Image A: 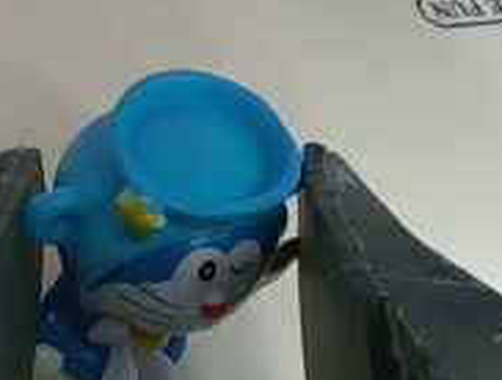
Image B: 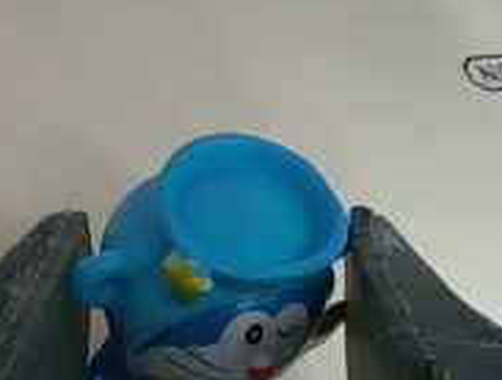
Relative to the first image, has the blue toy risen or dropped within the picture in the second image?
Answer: Dropped
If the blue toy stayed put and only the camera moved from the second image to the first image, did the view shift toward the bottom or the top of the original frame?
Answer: The bottom
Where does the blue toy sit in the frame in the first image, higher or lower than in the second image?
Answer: Higher
